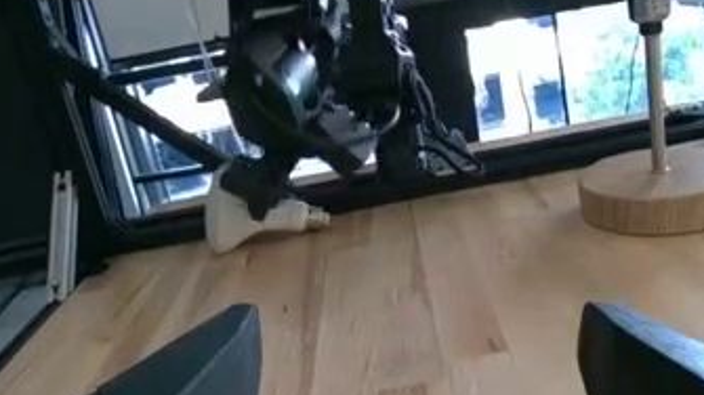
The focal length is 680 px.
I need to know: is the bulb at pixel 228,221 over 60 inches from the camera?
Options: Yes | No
No
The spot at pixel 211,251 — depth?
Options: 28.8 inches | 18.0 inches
28.8 inches
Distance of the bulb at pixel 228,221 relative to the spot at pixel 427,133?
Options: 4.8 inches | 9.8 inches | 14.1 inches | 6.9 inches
9.8 inches
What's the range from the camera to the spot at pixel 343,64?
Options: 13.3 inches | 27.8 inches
27.8 inches
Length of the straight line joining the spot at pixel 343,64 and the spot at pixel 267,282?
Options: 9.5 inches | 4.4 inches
9.5 inches
